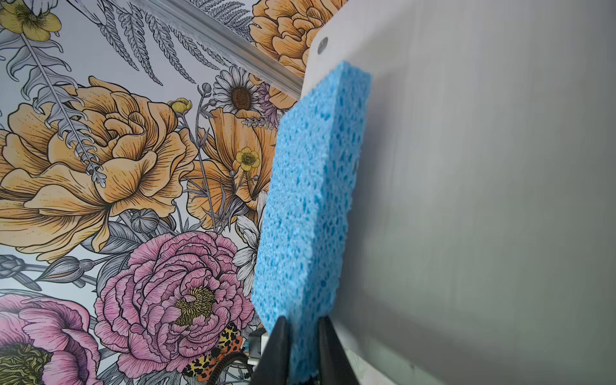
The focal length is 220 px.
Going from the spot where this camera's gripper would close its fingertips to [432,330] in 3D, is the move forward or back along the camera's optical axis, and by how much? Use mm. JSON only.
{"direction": "back", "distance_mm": 25}

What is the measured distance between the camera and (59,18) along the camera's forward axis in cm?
37.0

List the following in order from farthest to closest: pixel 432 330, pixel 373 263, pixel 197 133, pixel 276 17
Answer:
pixel 197 133
pixel 276 17
pixel 373 263
pixel 432 330

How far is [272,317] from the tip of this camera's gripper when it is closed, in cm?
1.5

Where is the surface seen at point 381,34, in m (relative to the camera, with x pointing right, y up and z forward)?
(0.042, 0.083, 0.115)

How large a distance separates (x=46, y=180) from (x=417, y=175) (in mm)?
579

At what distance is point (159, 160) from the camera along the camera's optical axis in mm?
465

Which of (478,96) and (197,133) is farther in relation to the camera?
(197,133)

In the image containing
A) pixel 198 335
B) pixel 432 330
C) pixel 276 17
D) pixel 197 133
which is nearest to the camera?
pixel 432 330

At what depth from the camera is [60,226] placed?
1.294 ft

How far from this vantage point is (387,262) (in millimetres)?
87

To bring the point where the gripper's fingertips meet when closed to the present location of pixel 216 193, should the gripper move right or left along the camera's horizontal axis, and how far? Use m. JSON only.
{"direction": "left", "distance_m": 0.214}

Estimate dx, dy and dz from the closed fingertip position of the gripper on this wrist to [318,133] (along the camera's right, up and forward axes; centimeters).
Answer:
(0.7, 7.9, 0.0)

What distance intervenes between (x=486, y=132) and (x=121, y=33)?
1.969 feet

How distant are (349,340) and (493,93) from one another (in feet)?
0.331

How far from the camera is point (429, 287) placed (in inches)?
2.88

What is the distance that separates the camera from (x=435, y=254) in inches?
2.88

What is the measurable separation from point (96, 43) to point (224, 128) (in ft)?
0.828

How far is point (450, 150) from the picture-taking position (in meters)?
0.075

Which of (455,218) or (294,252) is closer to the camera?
(455,218)

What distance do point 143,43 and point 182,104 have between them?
0.117m

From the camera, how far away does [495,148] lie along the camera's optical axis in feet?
0.213

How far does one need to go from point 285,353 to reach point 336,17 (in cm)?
19.7

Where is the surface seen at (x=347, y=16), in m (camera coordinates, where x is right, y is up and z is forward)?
(0.031, 0.117, 0.146)

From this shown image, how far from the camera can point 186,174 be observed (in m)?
0.494

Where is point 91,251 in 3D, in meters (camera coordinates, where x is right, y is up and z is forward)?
(-0.413, -0.091, 0.422)

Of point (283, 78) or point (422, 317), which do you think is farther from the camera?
point (283, 78)
